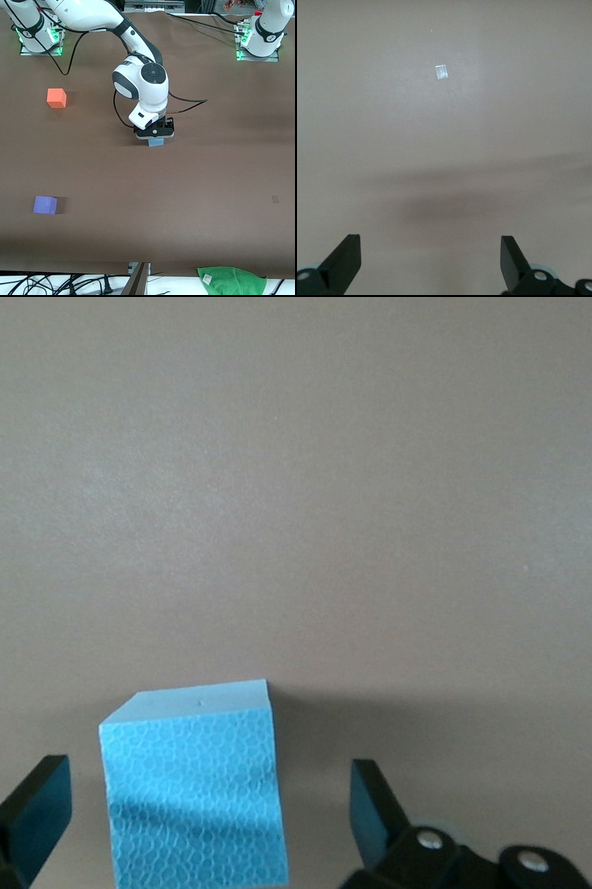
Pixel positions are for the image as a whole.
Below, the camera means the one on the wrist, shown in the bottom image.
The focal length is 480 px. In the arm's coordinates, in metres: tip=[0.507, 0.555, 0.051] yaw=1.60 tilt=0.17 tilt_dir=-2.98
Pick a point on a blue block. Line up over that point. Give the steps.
Blue block: at (196, 784)
Spot straight below the gripper: (214, 768)
Gap right in the image: about -0.004 m
Gap up in the image: about -0.001 m
Image right, in the arm's axes = (cos(yaw), sin(yaw)) = (cos(1.60), sin(1.60)) = (-0.029, 1.000)
Image up, in the arm's axes = (-sin(yaw), cos(yaw)) = (-1.000, -0.029)
Move = gap right * image right + gap up * image up = -0.004 * (-0.029, 1.000) + (-0.001) * (-1.000, -0.029) = (0.001, -0.004) m
Goal = tip + move = (0.507, 0.555) + (0.001, -0.004) = (0.508, 0.551) m
Distance to move = sqrt(0.001^2 + (-0.004)^2) = 0.004 m
Lined up before moving (within 0.02 m)? 0.004 < 0.02, so yes
